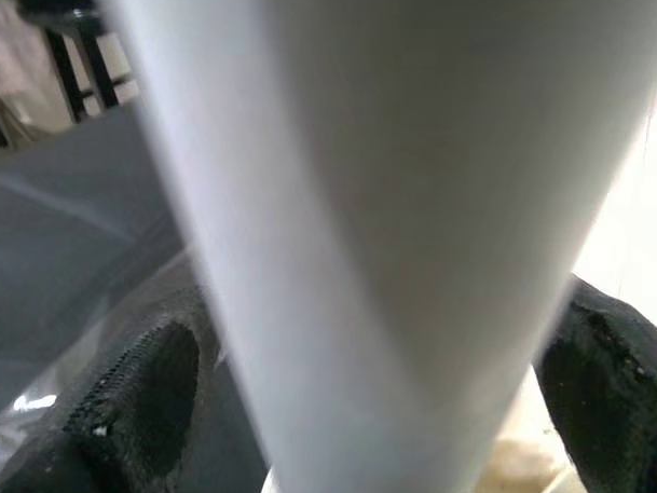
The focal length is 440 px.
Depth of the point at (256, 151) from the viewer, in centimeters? 6.3 cm
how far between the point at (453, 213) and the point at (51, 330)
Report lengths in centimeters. 19.9 cm
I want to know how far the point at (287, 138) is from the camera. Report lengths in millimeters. 60 mm
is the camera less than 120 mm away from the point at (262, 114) yep
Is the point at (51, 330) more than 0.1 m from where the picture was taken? yep
